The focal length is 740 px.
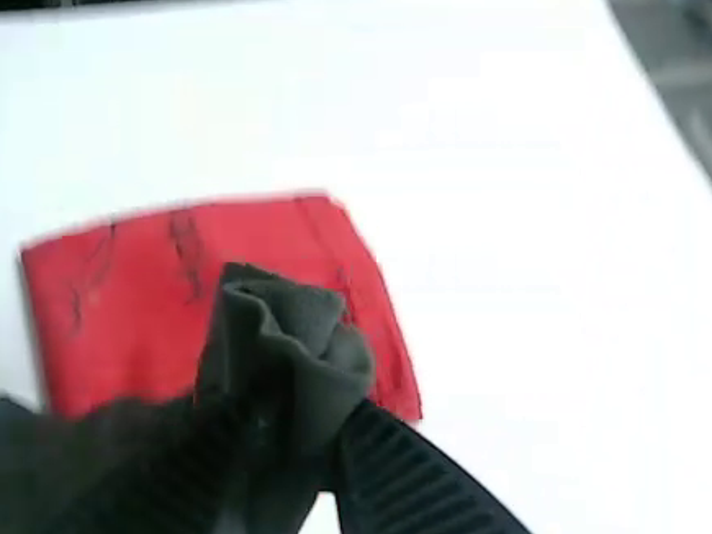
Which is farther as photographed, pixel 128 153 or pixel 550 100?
pixel 550 100

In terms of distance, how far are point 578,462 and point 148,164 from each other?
27.7 centimetres

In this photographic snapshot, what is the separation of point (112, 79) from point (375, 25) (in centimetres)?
16.9

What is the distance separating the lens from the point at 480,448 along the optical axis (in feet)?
1.222

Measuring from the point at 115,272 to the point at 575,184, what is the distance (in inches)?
10.84

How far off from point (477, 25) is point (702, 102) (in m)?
1.122

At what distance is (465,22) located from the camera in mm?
495

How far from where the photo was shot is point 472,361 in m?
0.392

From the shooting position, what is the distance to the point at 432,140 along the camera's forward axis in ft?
1.474

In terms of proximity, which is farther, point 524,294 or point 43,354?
point 524,294

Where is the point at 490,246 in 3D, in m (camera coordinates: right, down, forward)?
(0.077, -0.012, 0.425)

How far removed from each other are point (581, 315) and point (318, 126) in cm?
18.6

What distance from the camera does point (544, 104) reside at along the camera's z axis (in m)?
0.479

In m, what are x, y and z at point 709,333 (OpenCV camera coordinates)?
(0.203, 0.038, 0.428)

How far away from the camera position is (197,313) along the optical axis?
1.131 ft

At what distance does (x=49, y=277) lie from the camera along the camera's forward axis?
0.349 meters

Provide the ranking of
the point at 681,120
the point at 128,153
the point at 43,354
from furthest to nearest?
the point at 681,120
the point at 128,153
the point at 43,354

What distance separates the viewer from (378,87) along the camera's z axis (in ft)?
1.503

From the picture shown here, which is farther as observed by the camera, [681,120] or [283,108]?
[681,120]

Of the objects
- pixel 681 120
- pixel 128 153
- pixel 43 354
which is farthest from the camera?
pixel 681 120

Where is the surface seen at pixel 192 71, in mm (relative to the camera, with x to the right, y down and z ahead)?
(-96, -115, 435)

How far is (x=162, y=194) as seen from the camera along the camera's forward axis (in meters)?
0.396

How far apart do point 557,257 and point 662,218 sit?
0.079m
